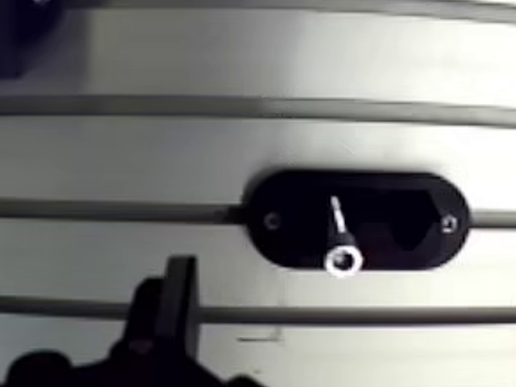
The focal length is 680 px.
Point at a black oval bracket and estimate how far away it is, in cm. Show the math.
Position in the image: (400, 214)
Edge pixels: (246, 220), (470, 226)
Size in the image = sqrt((470 - 246)^2 + (226 - 220)^2) = 224 px
Actual size: about 10.4 cm
Distance from the camera = focal length * actual size / size in the image = 680 * 10.4 / 224 = 31.6 cm
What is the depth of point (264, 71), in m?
0.303
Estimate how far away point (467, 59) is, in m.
0.301
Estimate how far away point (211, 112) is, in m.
0.313
